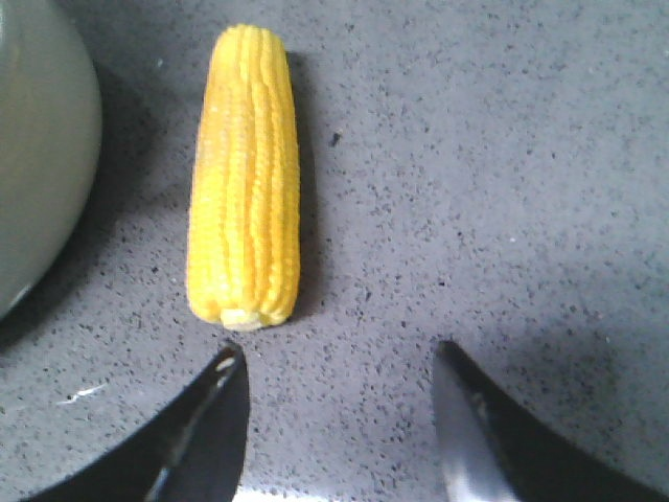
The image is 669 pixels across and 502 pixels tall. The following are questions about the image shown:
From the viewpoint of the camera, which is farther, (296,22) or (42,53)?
(296,22)

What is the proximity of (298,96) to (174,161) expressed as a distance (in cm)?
8.0

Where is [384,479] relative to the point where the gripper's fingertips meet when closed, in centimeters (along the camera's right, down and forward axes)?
(1.9, 7.1, 10.4)

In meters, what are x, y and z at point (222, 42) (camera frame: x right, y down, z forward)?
(-0.061, -0.103, 0.268)

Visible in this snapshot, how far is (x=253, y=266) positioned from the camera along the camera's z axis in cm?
21.6

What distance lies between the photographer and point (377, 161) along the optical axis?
0.274 metres

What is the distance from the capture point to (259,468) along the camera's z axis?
230mm

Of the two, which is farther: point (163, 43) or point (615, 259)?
point (163, 43)

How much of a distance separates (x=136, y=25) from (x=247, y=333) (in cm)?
21.9

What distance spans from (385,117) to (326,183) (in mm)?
50

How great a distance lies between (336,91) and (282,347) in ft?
0.481

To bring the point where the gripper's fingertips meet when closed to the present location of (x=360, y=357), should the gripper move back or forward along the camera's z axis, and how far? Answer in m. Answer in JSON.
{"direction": "forward", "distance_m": 0.123}

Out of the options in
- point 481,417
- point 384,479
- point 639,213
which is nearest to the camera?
point 481,417

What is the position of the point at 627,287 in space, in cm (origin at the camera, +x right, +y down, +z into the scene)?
(13.1, 2.1, 23.3)

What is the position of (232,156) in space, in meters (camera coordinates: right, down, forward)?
(-0.048, -0.038, 0.233)

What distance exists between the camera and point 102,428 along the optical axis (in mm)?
247

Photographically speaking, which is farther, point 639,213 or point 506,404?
point 639,213

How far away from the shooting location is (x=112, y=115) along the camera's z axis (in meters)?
0.312

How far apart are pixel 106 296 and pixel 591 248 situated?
244 mm

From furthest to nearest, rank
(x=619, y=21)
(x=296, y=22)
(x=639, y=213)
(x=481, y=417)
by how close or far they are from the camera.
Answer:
(x=296, y=22)
(x=619, y=21)
(x=639, y=213)
(x=481, y=417)

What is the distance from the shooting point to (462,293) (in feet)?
0.798

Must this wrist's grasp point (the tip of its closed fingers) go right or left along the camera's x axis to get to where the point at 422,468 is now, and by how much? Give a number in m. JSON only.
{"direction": "right", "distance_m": 0.035}

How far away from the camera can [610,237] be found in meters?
0.242

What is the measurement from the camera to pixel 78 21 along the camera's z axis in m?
0.343

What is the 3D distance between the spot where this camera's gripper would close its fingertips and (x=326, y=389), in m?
0.126

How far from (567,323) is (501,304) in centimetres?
2.9

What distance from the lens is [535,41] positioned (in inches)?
11.20
